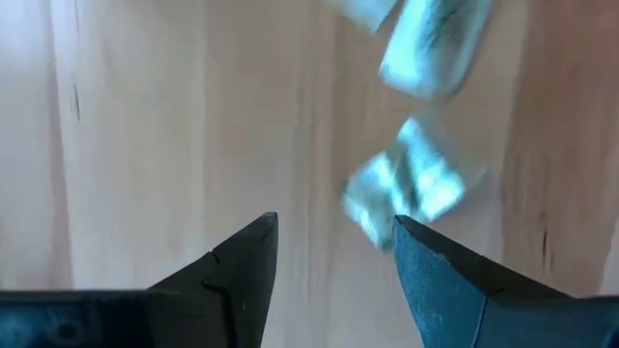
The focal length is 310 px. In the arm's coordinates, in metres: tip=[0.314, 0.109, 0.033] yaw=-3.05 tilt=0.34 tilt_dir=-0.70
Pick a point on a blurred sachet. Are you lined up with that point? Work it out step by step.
Blurred sachet: pixel (411, 184)
Going straight down, the gripper lands at: (352, 210)
Gap right in the image: about 0.025 m
Gap up in the image: about 0.013 m
Image right, in the arm's axes = (cos(yaw), sin(yaw)) = (cos(-3.05), sin(-3.05)) = (-0.996, -0.091)
Image up, in the arm's axes = (-sin(yaw), cos(yaw)) = (0.091, -0.996)
Move = gap right * image right + gap up * image up = 0.025 * (-0.996, -0.091) + 0.013 * (0.091, -0.996) = (-0.024, -0.015) m
Target = tip + move = (0.314, 0.109) + (-0.024, -0.015) = (0.290, 0.094) m
Distance to move = sqrt((-0.024)^2 + (-0.015)^2) = 0.028 m
Lined up (within 0.02 m)? 0.028 >= 0.02, so no
